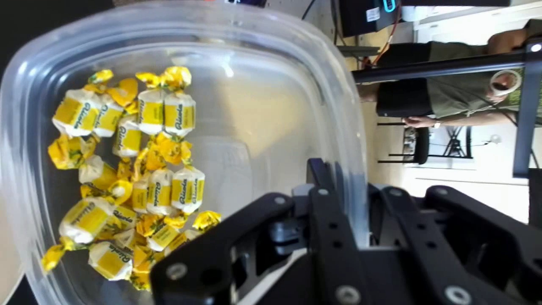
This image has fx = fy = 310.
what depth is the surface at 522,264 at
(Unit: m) 0.091 m.
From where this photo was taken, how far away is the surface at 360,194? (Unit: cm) 13.4 cm from the camera.
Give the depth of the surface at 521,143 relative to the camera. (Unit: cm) It's about 59.4 cm away.
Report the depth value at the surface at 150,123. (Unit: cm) 19.6 cm or so.
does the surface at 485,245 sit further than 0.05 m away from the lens Yes
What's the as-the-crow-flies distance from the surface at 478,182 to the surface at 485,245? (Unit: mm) ~3924 mm
